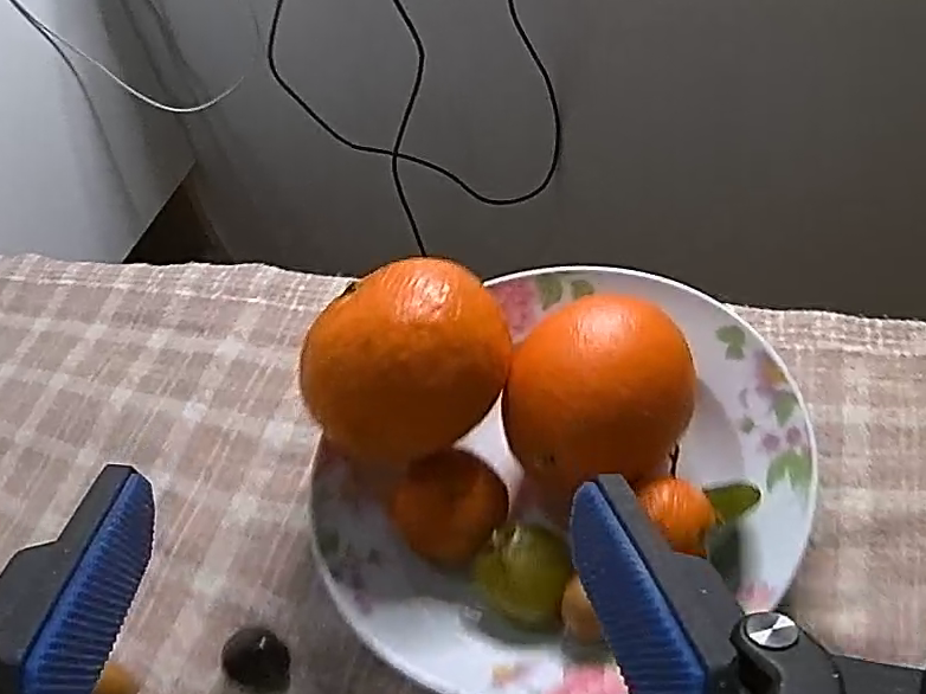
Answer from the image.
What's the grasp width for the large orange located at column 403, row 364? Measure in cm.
6.9
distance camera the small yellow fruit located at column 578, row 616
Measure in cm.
19.8
